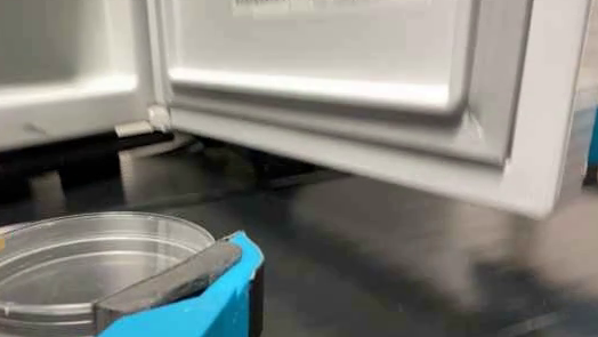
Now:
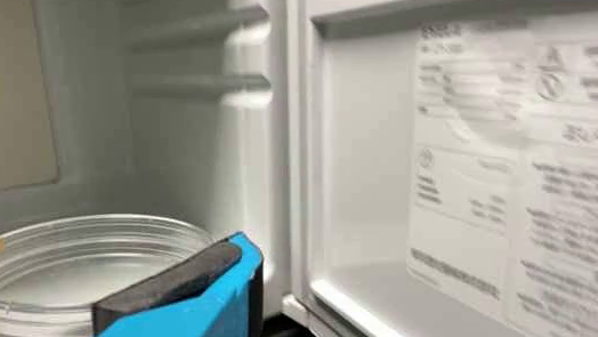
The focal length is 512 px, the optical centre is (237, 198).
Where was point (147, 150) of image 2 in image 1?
[14, 12]
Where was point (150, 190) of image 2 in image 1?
[19, 54]
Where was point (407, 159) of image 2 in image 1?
out of view
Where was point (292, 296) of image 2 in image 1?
[157, 106]
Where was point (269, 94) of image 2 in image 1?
out of view
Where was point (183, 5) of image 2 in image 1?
out of view
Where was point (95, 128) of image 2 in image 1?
out of view
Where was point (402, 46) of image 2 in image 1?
out of view
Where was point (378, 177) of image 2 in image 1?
out of view
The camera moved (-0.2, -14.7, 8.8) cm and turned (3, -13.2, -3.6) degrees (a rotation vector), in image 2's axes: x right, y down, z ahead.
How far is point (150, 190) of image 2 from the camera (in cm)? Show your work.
Match in image 1: (19, 54)
Lens distortion: small
With the camera's turn undone = (19, 54) rotated by (-3, 13.2, 3.6) degrees = (158, 82)
Shift in y = 82 - 190 = -108 px
Pixels from centre = 82 - 198 = -116 px
Depth = (focal length * move down - pixels from centre * move ahead) / shift = (512 * (-14.7) - (-116) * 8.8) / (-108) = (-7526.4 - (-1020.8)) / (-108) = -6505.6 / (-108) = 60.2 cm
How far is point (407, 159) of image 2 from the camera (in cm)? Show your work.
Match in image 1: out of view, so can't triangulate
Depth by eye: about 26.4 cm
